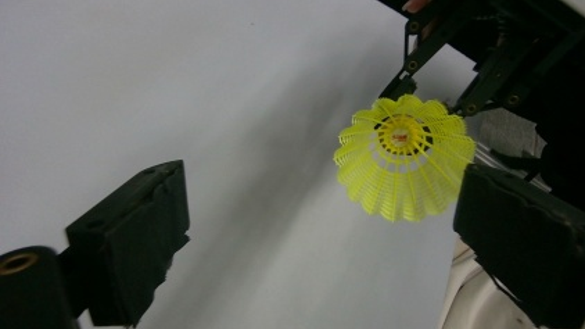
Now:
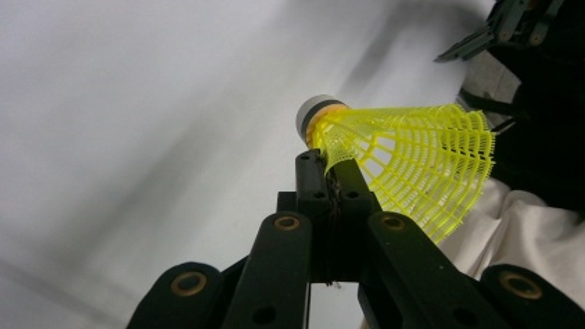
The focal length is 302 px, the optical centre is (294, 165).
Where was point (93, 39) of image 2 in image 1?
[84, 181]
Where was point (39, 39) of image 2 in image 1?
[35, 191]
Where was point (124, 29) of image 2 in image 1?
[113, 168]
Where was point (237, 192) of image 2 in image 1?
[225, 320]
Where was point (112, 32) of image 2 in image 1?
[102, 172]
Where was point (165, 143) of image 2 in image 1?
hidden
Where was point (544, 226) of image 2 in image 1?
out of view
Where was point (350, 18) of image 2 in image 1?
[336, 116]
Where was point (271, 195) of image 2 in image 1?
[265, 318]
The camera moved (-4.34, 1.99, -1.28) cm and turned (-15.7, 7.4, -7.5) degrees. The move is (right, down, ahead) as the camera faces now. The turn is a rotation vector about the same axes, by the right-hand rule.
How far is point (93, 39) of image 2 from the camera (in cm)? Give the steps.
In image 1: (84, 181)
Lens distortion: small
With the camera's turn undone = (84, 181) rotated by (15.7, -7.4, 7.5) degrees = (15, 59)
Shift in x = 15 − 93 = -78 px
Pixels from centre = 15 − 294 = -279 px
Depth = (focal length × move right − pixels from centre × move ahead) / shift = (302 × (-4.34) − (-279) × (-1.28)) / (-78) = (-1310.68 − 357.12) / (-78) = -1667.8 / (-78) = 21.4 cm
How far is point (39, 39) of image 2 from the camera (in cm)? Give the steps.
In image 1: (35, 191)
Lens distortion: small
With the camera's turn undone = (35, 191) rotated by (15.7, -7.4, 7.5) degrees = (-48, 62)
Shift in x = -48 − 39 = -87 px
Pixels from centre = -48 − 294 = -342 px
Depth = (focal length × move right − pixels from centre × move ahead) / shift = (302 × (-4.34) − (-342) × (-1.28)) / (-87) = (-1310.68 − 437.76) / (-87) = -1748.44 / (-87) = 20.1 cm
